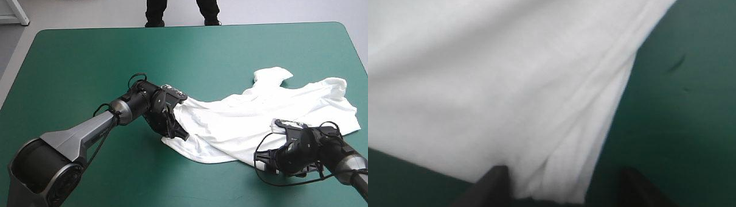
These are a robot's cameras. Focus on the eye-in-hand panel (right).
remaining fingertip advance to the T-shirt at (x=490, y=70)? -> 8 mm.
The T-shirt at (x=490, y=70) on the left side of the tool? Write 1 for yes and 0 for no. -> 1
